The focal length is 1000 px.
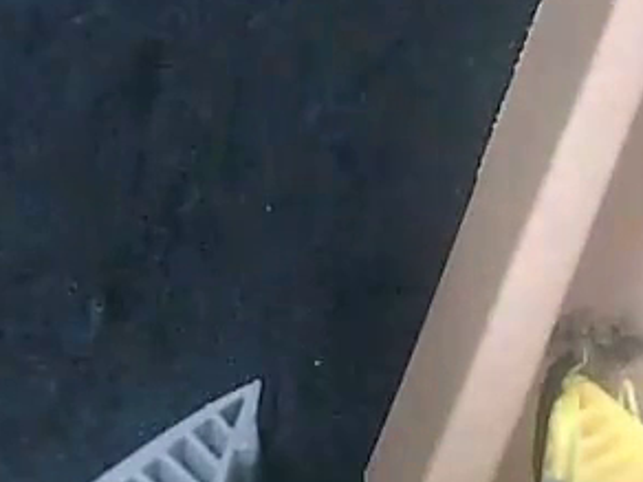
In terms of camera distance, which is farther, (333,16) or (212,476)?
(333,16)

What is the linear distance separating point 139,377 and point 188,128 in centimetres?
3.9

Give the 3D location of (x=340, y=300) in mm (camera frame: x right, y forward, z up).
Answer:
(3, 157, -9)

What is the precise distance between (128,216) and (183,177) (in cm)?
1.0

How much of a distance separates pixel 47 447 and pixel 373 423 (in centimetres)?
5.0

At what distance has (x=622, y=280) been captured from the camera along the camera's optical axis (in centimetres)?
15.9

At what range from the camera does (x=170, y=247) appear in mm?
156

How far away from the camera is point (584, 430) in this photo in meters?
0.122

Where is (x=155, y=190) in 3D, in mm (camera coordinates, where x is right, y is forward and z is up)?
(-26, 156, 8)

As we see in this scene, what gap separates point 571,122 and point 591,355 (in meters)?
0.056

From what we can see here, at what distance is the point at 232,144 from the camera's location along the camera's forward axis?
0.157m

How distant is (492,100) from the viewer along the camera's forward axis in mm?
158

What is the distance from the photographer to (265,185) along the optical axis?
15.7 centimetres

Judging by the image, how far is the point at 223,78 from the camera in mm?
157

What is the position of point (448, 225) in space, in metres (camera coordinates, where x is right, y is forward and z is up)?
(0.020, 0.157, 0.002)

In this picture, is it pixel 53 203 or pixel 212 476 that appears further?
pixel 53 203

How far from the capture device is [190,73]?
0.157 m

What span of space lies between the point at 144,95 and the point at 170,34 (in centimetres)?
1.0

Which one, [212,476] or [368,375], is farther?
[368,375]

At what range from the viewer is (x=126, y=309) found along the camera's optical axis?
0.155 meters
